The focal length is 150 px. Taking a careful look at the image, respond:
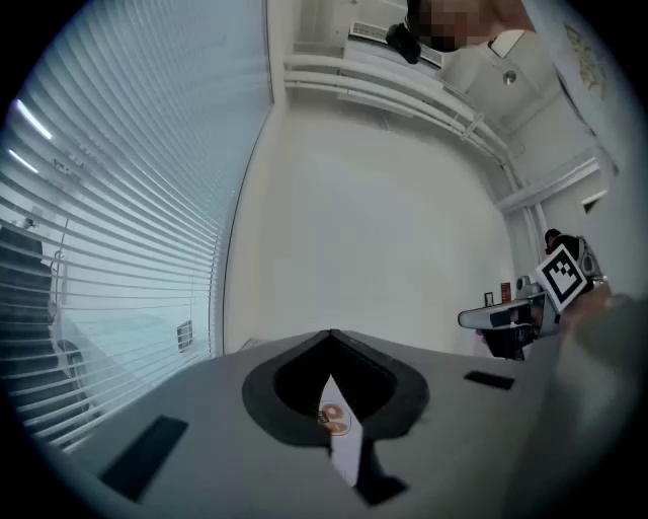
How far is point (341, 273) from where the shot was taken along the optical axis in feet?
2.990

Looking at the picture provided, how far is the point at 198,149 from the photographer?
0.348 metres

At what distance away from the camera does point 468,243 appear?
1.039 meters

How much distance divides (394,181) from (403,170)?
0.608ft

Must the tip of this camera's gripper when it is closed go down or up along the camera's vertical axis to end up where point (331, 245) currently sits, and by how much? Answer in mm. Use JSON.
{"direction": "up", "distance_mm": 130}

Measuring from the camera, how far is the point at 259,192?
872 mm

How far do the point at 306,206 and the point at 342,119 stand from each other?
3.651 ft

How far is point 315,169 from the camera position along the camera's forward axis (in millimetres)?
1044

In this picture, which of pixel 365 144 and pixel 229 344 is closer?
pixel 229 344

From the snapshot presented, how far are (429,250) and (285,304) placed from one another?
1057 millimetres

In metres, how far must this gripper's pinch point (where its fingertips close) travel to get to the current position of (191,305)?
0.580

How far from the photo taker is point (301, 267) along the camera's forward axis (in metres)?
0.900

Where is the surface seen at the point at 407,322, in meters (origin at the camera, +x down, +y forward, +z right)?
(0.421, 0.883, 0.529)

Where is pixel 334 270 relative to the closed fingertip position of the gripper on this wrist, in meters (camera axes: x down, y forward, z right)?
(0.019, 0.802, 0.043)

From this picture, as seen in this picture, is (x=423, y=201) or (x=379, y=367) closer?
(x=379, y=367)

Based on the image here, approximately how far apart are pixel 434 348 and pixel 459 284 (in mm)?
522

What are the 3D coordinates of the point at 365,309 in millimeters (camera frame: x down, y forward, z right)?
(311, 880, 234)

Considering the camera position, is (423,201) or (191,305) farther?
(423,201)

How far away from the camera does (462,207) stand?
1.114 m

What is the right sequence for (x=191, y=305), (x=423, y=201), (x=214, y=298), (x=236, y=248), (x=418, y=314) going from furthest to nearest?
1. (x=423, y=201)
2. (x=418, y=314)
3. (x=236, y=248)
4. (x=214, y=298)
5. (x=191, y=305)

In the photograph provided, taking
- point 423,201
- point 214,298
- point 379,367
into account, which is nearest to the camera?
point 379,367

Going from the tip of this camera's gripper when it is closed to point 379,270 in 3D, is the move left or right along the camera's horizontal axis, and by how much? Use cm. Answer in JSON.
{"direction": "right", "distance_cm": 32.6}

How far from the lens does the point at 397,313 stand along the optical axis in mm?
890

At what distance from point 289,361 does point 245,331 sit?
87.6cm

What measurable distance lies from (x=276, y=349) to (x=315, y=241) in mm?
872

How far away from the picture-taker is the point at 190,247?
401mm

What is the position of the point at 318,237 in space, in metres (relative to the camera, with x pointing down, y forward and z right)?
(-0.127, 0.942, -0.048)
